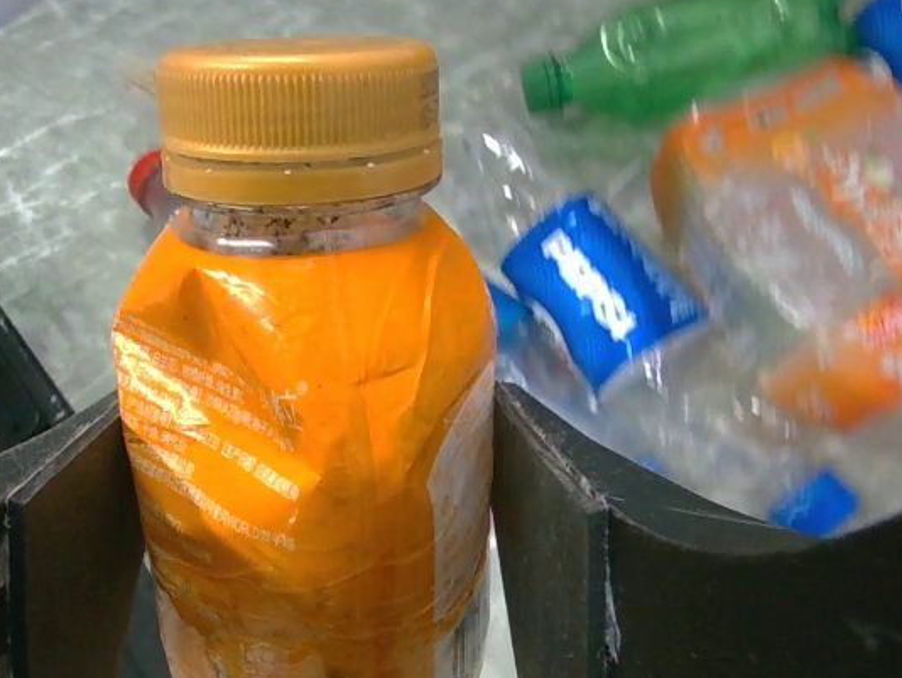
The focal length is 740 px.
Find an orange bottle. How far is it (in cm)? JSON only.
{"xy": [304, 322], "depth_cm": 9.4}
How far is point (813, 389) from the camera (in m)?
0.279
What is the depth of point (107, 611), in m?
0.111
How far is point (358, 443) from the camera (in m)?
0.094
